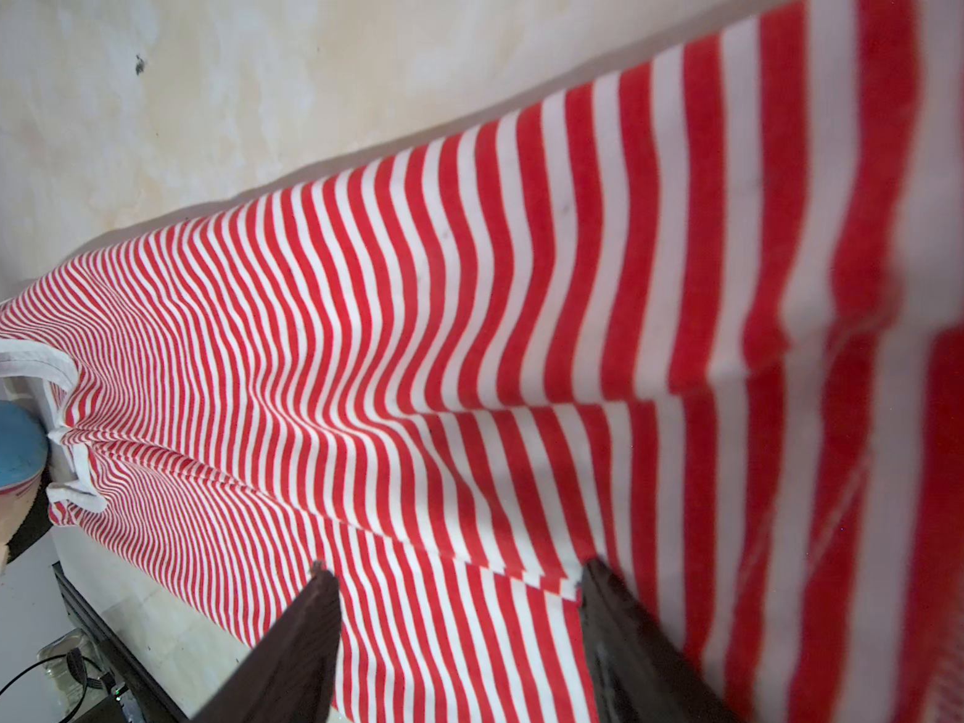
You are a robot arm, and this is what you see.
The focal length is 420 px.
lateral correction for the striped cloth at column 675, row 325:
Right.
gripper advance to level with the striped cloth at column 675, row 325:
7 millimeters.
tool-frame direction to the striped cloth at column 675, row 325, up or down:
Up.
